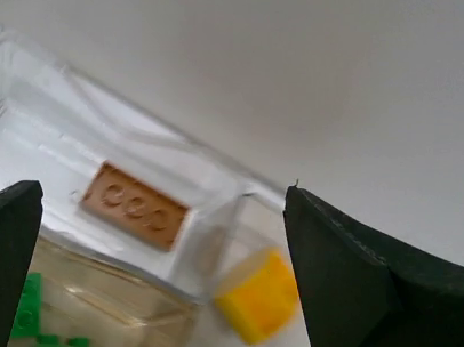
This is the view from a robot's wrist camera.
> Suppose the fingers open to 1.5 centimeters. Is the brown lego at pixel (118,198) too wide to slip between them?
Yes
> In which horizontal direction must the brown lego at pixel (118,198) be translated to be centred in the frame?
right
